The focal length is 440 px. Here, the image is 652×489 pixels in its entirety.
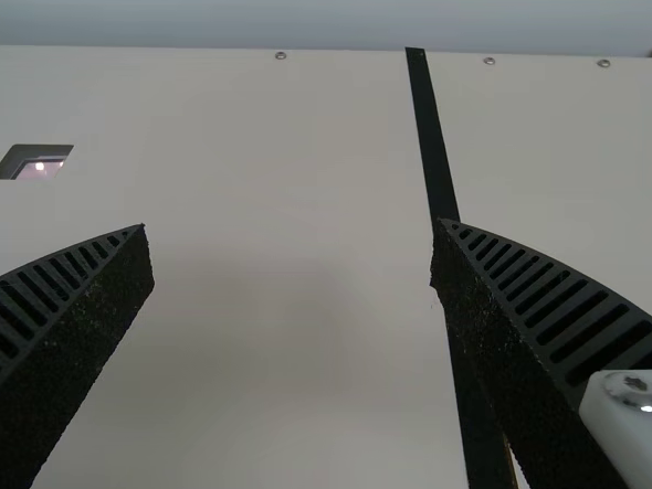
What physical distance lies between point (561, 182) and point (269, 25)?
0.413 m

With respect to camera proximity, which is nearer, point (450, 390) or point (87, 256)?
point (87, 256)

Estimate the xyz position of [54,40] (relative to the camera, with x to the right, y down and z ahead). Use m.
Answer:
(-0.376, -0.283, 0.585)

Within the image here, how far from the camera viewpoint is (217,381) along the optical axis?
28.4cm

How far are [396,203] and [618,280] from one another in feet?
0.600

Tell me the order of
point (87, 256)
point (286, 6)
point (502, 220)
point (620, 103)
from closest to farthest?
point (87, 256) < point (502, 220) < point (620, 103) < point (286, 6)

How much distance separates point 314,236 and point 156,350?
0.148 meters

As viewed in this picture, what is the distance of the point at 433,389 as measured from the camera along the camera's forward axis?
28.3cm

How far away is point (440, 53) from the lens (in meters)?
0.543

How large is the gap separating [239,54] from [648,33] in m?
0.534

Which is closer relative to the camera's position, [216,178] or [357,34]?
[216,178]

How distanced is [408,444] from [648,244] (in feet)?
0.879

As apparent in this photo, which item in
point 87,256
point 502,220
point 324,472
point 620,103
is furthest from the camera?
point 620,103

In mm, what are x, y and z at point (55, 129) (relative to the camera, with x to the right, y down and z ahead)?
(-281, -120, 441)

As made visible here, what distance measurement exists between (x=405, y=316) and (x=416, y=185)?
13.7cm

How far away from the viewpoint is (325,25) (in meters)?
0.571

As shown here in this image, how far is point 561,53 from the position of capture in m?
0.590

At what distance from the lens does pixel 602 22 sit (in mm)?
560

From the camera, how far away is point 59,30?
0.577m

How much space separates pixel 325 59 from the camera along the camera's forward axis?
0.532 metres

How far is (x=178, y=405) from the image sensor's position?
273 millimetres

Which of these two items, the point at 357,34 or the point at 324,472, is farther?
the point at 357,34

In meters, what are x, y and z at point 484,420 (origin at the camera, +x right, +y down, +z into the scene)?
(0.098, 0.108, 0.269)
